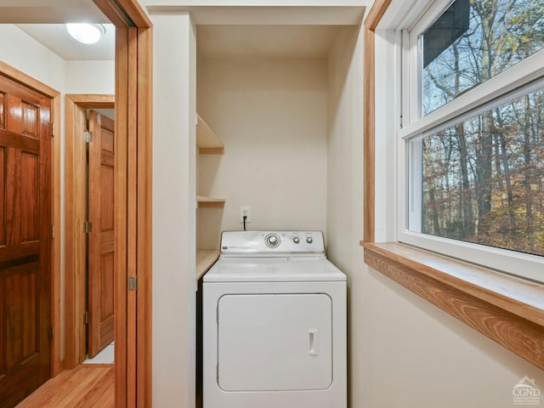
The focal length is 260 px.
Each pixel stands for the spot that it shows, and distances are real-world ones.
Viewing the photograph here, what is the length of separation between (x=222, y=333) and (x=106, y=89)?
176cm

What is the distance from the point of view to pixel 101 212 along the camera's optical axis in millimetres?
1861

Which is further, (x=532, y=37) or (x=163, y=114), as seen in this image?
(x=163, y=114)

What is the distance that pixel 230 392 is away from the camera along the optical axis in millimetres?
1334

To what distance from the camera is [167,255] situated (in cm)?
126

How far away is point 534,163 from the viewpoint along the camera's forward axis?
0.60 metres

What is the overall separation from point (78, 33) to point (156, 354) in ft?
6.16

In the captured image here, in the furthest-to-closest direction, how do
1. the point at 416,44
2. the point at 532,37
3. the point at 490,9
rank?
the point at 416,44, the point at 490,9, the point at 532,37

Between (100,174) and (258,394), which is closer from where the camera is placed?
(258,394)

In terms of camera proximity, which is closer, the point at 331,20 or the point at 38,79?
the point at 331,20

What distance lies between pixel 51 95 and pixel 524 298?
2.46 metres

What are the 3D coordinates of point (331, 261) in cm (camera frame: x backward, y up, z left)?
(-193, -43, -45)

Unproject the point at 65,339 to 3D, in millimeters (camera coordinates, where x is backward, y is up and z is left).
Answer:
(-1846, -980, 1491)

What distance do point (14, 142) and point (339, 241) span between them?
6.51 feet

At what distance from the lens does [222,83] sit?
2092mm

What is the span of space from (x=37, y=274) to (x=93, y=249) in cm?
34

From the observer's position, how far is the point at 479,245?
732 mm

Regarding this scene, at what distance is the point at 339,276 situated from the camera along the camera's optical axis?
1.39m

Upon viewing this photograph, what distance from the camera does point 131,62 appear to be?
1.21 meters

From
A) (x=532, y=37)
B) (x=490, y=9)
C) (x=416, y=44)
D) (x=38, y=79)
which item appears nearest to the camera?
(x=532, y=37)

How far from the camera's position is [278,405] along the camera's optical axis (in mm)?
1342

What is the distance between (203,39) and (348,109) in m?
1.16

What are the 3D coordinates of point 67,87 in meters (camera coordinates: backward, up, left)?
(-1.77, 0.81, 1.42)
